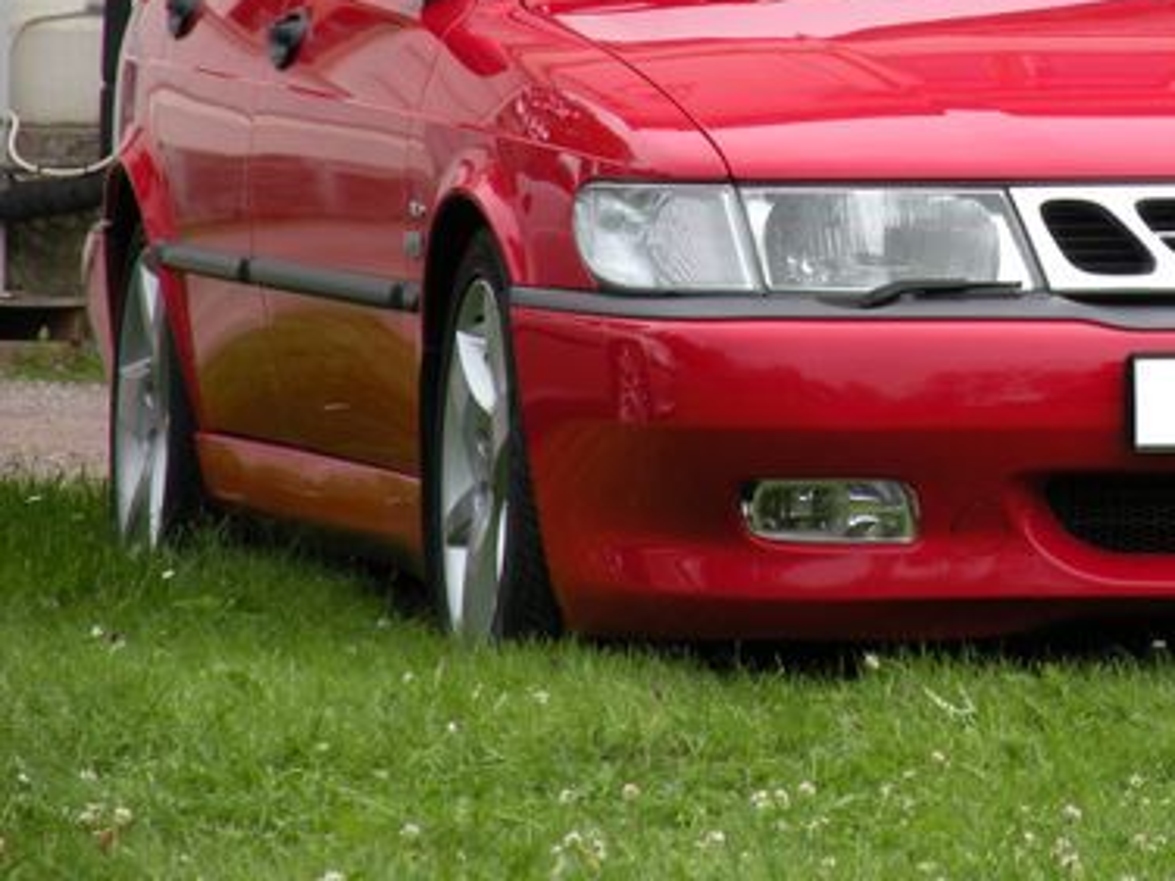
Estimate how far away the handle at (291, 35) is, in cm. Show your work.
Opposite edges: (288, 10), (288, 68)
Real span ~ 7.5 cm
Span in pixels = 68 - 10 = 58 px
Focal length ~ 14120 px
Distance = focal length * real span / span in pixels = 14120 * 7.5 / 58 = 1825.9 cm
